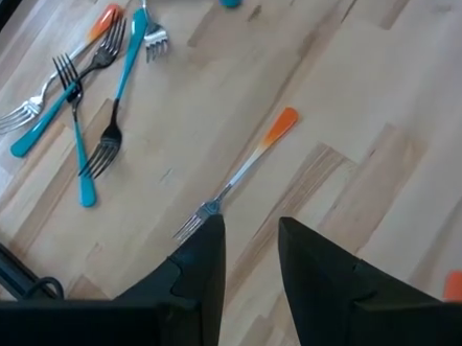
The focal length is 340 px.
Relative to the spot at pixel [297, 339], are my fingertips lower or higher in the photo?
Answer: Higher.
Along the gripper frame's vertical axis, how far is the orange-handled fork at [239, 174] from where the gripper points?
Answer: Down 6.2 centimetres.
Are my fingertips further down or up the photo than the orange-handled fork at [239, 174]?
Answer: Down.
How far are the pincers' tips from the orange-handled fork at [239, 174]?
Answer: ~22.8 centimetres.
